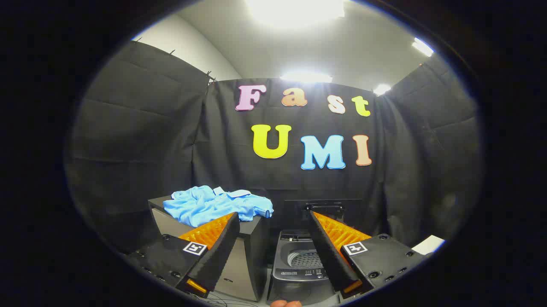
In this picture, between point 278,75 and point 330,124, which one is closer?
point 330,124

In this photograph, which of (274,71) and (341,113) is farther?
(274,71)

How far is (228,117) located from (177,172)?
655mm

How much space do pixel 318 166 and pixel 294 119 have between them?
0.497m

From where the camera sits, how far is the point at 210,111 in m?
1.032

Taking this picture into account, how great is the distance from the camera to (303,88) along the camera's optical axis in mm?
1174

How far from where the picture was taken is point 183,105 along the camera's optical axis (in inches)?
33.74

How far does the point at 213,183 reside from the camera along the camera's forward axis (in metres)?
0.990

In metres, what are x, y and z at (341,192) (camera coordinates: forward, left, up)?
(0.994, -0.506, -0.297)

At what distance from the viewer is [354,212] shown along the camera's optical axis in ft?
1.651

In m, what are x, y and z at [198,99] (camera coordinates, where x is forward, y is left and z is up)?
(1.007, 0.705, 0.618)

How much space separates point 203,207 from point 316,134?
1.003 meters

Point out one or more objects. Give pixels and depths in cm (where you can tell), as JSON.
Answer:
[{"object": "light blue polo shirt", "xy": [213, 204], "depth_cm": 35.2}, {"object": "dark cabinet", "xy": [250, 256]}, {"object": "small grey top-loading washing machine", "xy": [299, 266]}]

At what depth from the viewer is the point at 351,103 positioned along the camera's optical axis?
1.133 meters

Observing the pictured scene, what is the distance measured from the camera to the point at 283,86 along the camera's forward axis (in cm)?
118.8

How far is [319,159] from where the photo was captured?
1048 millimetres

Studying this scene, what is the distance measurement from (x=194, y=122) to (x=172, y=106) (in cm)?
26.6

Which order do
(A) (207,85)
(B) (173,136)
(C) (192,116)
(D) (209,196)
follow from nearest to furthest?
(D) (209,196) < (B) (173,136) < (C) (192,116) < (A) (207,85)
